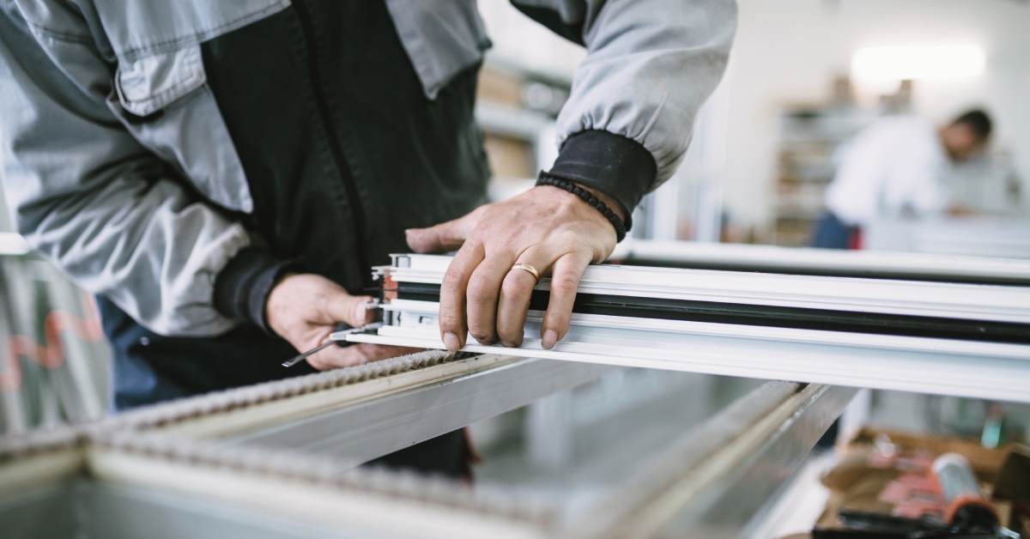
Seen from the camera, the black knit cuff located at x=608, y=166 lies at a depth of 65.3 cm.
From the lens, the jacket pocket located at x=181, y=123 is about 75.7 cm away.
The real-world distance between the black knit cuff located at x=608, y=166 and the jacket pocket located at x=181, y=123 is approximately 37.6 cm.
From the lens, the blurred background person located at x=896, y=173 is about 297.6 cm away.
